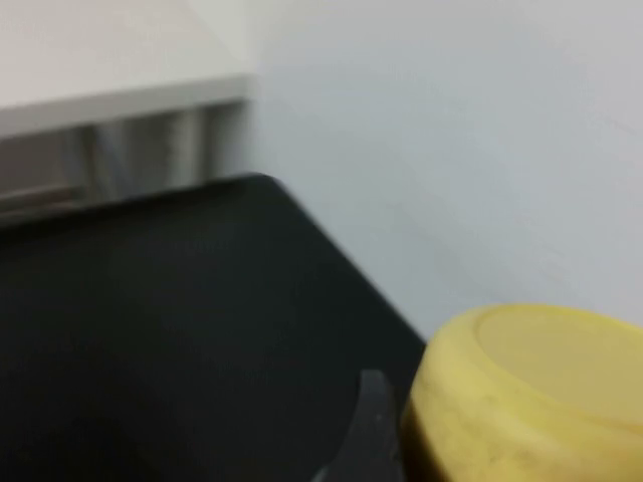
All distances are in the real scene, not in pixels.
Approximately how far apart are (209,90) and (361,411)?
2.379 ft

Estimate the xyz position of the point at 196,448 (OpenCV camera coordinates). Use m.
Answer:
(-0.084, 0.144, 0.440)

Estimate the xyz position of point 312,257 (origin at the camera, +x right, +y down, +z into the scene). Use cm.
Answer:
(0.0, 0.9, 61.9)

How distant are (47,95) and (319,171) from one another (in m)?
0.314

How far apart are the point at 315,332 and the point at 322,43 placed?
0.279m

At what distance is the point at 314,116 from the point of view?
2.074 feet

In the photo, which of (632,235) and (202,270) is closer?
(632,235)

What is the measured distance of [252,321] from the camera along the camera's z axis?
1.777ft

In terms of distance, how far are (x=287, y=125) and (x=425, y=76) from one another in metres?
0.248

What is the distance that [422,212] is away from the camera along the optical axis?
50.3 cm

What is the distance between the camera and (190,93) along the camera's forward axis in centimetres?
76.3

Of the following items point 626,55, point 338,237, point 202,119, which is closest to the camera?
point 626,55

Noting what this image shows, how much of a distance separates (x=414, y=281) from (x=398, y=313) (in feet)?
0.153

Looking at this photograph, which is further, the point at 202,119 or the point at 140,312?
the point at 202,119

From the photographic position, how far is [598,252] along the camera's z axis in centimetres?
36.9

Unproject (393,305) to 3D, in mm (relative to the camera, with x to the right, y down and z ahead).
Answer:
(76, 55, 576)

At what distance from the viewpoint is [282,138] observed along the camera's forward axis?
0.709 meters

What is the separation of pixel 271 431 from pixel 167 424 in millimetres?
77

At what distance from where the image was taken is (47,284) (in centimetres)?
54.7

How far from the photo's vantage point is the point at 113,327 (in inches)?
20.34

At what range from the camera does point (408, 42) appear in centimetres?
47.9

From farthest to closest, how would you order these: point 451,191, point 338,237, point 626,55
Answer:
point 338,237
point 451,191
point 626,55

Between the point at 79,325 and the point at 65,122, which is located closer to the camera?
the point at 79,325
